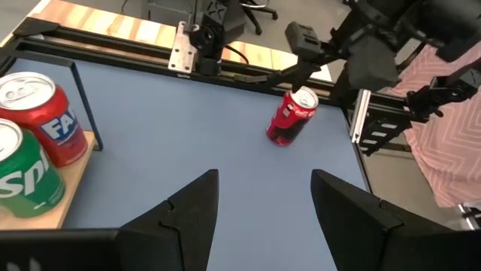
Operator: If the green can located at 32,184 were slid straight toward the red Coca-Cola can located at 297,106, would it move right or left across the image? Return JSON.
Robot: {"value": "right"}
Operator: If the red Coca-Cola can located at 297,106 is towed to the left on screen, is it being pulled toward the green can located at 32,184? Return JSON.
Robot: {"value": "yes"}
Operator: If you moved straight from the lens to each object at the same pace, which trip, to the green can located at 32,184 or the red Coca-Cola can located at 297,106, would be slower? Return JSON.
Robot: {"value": "the red Coca-Cola can"}
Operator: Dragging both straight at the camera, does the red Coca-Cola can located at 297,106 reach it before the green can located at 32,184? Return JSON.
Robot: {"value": "no"}
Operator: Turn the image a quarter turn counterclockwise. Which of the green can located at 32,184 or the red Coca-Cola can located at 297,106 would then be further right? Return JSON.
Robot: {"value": "the green can"}
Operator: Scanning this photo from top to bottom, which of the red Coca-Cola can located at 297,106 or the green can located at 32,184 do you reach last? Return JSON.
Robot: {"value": "the green can"}
